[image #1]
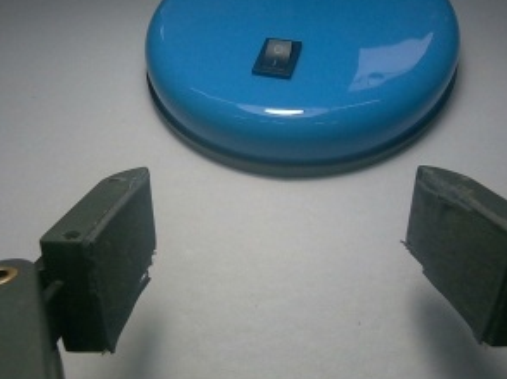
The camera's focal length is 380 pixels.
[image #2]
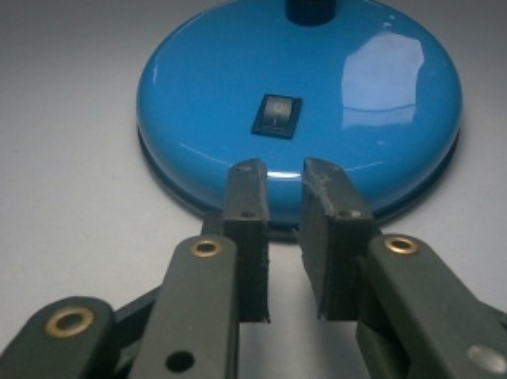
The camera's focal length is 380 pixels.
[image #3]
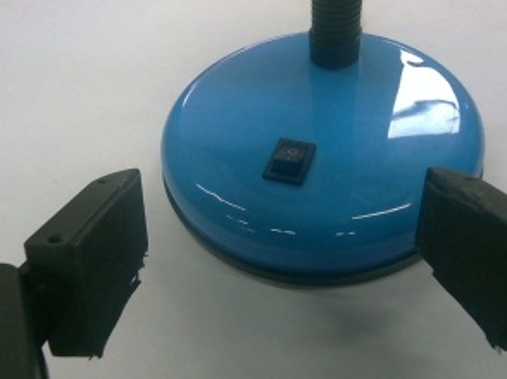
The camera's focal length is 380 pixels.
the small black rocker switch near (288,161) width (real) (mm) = 14
